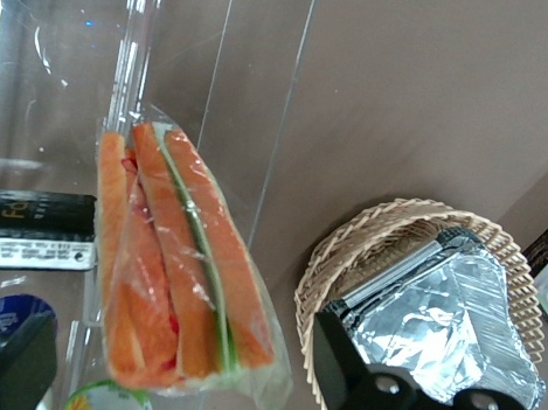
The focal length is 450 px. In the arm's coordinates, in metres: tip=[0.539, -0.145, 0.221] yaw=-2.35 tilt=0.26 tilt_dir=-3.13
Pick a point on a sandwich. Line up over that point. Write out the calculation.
Sandwich: pixel (179, 268)
Where the gripper would land: (188, 317)
Gap right in the image ~ -0.003 m
Gap up in the image ~ 0.017 m
Image right, in the arm's axes = (cos(yaw), sin(yaw)) = (cos(-2.35), sin(-2.35)) = (-0.703, -0.711)
Image up, in the arm's axes = (-sin(yaw), cos(yaw)) = (0.711, -0.703)
Move = gap right * image right + gap up * image up = -0.003 * (-0.703, -0.711) + 0.017 * (0.711, -0.703) = (0.014, -0.010) m
Target = tip + move = (0.539, -0.145) + (0.014, -0.010) = (0.553, -0.155) m
Length of the move = sqrt(0.014**2 + (-0.010)**2) = 0.017 m
Lined up already (within 0.02 m)? 0.017 < 0.02, so yes
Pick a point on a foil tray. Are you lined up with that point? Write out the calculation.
Foil tray: pixel (439, 307)
Where the gripper would land: (188, 317)
Gap right in the image ~ 0.254 m
Gap up in the image ~ -0.164 m (measured in the arm's xy plane; from this camera angle, the point appears above the landing spot)
Image right, in the arm's axes = (cos(yaw), sin(yaw)) = (cos(-2.35), sin(-2.35)) = (-0.703, -0.711)
Image up, in the arm's axes = (-sin(yaw), cos(yaw)) = (0.711, -0.703)
Move = gap right * image right + gap up * image up = 0.254 * (-0.703, -0.711) + (-0.164) * (0.711, -0.703) = (-0.295, -0.065) m
Target = tip + move = (0.539, -0.145) + (-0.295, -0.065) = (0.244, -0.210) m
Length of the move = sqrt((-0.295)**2 + (-0.065)**2) = 0.302 m
Lined up (within 0.02 m)? 0.302 >= 0.02, so no
